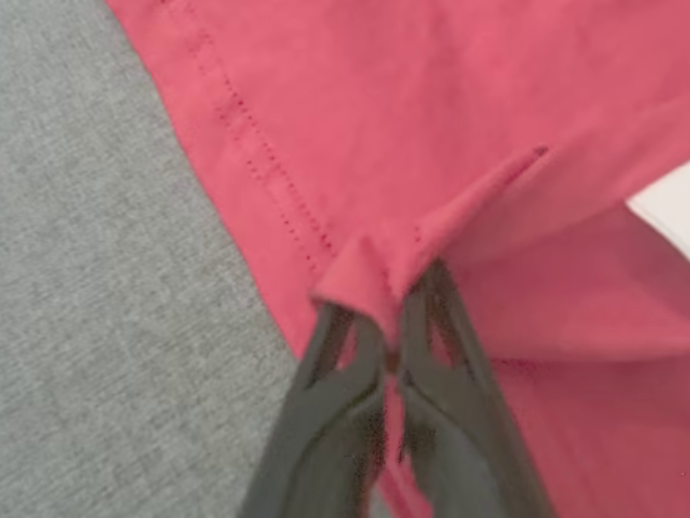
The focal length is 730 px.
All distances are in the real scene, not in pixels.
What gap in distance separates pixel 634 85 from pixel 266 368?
96 mm

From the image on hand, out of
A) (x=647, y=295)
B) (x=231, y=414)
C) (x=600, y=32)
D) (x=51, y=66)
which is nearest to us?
(x=647, y=295)

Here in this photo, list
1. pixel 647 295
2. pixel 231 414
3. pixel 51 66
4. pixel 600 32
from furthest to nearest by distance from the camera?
pixel 51 66 → pixel 600 32 → pixel 231 414 → pixel 647 295

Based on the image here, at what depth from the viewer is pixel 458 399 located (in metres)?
0.079

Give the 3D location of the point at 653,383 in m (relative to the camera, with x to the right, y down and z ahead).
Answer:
(0.051, 0.021, 0.120)

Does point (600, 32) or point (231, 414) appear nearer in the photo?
point (231, 414)

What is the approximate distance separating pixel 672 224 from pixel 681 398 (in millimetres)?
33

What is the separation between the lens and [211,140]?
0.532 feet

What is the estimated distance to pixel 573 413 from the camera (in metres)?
0.121

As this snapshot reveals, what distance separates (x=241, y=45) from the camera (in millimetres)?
167

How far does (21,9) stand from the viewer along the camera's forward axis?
0.682 ft

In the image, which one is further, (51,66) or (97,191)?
(51,66)

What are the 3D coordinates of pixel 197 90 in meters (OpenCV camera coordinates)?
(-0.034, -0.039, 0.169)

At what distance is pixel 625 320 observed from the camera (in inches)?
4.53

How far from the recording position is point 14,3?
0.211m

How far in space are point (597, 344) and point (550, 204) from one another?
23mm

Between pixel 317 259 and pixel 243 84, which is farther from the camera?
pixel 243 84

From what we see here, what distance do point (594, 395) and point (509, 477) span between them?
0.058 meters

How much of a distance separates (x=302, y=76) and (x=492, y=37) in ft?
0.147

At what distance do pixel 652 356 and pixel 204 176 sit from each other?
0.098 meters

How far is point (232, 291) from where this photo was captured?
14.8 centimetres

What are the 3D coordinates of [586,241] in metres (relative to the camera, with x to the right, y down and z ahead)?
(0.039, -0.003, 0.117)

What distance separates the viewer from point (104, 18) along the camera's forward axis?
7.78 inches
